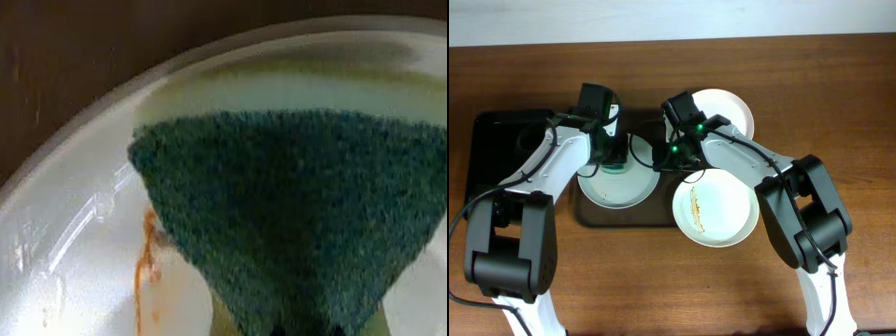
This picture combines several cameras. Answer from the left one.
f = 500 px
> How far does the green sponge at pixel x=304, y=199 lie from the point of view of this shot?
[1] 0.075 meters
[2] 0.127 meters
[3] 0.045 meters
1
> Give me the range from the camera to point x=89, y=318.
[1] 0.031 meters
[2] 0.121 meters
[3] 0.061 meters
2
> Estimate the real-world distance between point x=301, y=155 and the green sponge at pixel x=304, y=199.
0.007 meters
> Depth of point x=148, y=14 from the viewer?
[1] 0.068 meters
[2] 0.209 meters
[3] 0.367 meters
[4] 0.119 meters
4
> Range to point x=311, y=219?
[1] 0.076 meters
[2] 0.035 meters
1
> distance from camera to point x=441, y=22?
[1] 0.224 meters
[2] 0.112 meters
2
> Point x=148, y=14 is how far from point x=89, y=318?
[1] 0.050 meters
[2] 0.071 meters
2
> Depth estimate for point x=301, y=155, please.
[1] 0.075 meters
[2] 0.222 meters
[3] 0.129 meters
1
